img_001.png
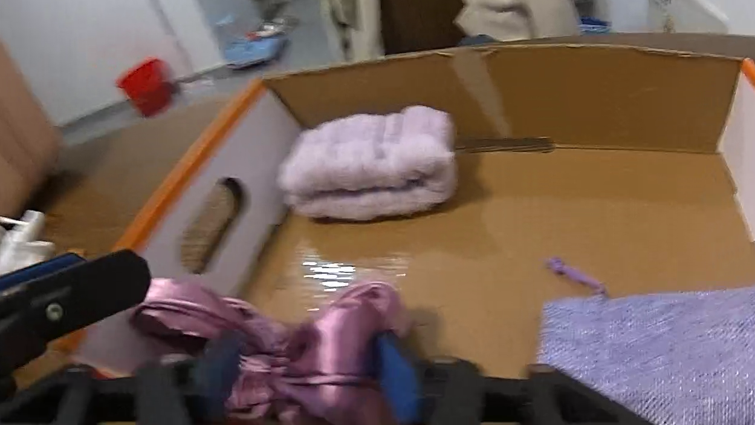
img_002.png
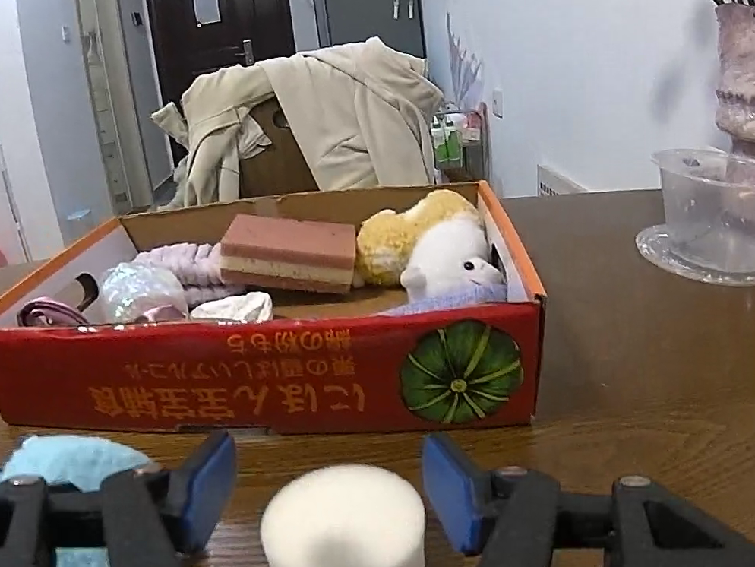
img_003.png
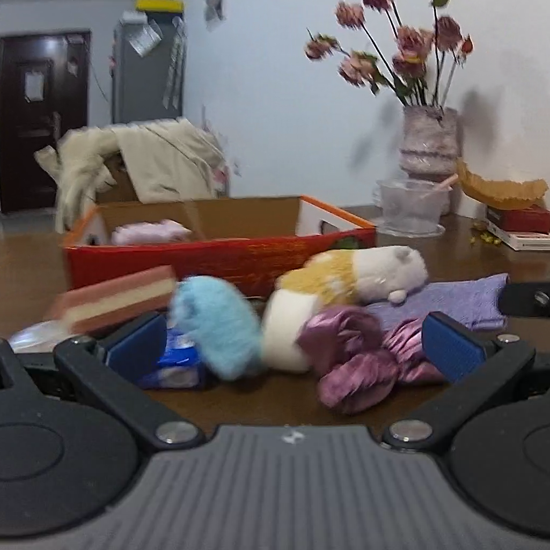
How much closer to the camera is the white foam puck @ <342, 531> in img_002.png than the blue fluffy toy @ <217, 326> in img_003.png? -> 7.2 cm
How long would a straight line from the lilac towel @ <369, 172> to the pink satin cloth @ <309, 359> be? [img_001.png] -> around 13.2 cm
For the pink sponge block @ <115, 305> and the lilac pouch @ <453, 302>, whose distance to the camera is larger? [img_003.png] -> the lilac pouch
